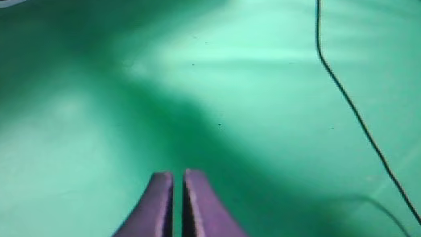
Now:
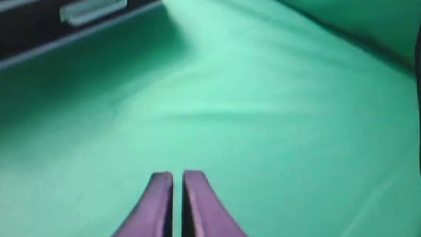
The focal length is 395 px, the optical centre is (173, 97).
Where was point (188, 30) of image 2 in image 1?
out of view
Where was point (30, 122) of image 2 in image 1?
[41, 68]
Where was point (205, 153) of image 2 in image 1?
[232, 107]
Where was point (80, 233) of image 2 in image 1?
[94, 189]
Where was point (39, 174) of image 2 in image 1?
[52, 125]
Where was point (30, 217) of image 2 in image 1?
[42, 170]
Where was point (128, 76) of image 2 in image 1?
[148, 19]
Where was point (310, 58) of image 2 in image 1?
[354, 2]
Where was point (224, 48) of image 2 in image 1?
out of view
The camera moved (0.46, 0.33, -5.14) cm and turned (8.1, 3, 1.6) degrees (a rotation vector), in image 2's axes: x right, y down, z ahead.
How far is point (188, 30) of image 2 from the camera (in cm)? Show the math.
Match in image 1: out of view, so can't triangulate
Depth by eye ≈ 70.8 cm
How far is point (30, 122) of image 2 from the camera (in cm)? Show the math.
Match in image 1: (41, 68)
Lens distortion: small
Without the rotation = (41, 68) rotated by (-8.1, -3, -1.6) degrees = (18, 128)
Parallax in x = 18 - 30 = -12 px
Pixels from centre = 18 - 173 = -155 px
Depth = (focal length × move right - pixels from centre × move ahead) / parallax = (395 × 0.46 - (-155) × (-5.14)) / (-12) = (181.7 - 796.7) / (-12) = -615 / (-12) = 51.2 cm
